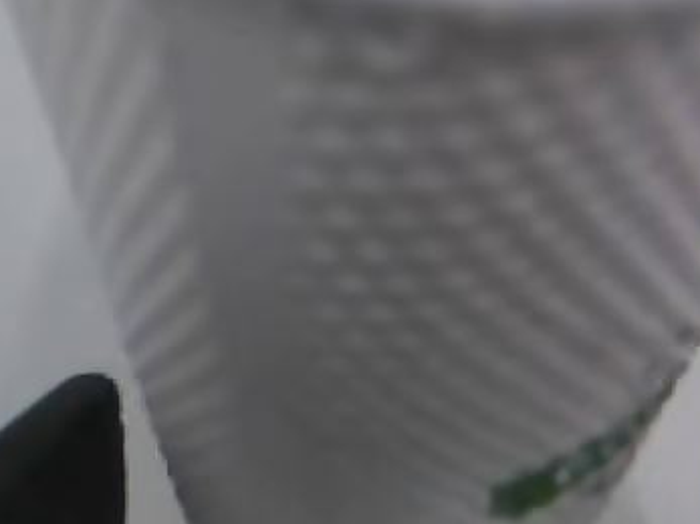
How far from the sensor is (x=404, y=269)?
0.065 meters

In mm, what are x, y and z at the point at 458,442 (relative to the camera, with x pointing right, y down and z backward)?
(9, 15, -82)

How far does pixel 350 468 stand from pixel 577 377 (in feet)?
0.068

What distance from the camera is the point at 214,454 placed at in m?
0.096

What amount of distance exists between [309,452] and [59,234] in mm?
118

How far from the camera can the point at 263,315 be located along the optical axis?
0.073m

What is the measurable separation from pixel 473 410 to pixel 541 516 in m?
0.028

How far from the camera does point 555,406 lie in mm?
82

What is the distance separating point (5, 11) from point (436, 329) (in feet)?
0.688

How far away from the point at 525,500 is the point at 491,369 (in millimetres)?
25

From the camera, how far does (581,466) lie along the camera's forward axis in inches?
3.68

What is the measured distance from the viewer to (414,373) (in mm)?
73

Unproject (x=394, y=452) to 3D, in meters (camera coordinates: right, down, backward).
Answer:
(0.004, 0.016, -0.083)

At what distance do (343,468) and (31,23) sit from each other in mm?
181

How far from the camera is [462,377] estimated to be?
0.074 m

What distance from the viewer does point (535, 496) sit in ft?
0.308

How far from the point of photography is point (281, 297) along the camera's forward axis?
0.070 meters

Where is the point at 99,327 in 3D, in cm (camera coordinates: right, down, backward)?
(-4.3, 1.1, -17.4)
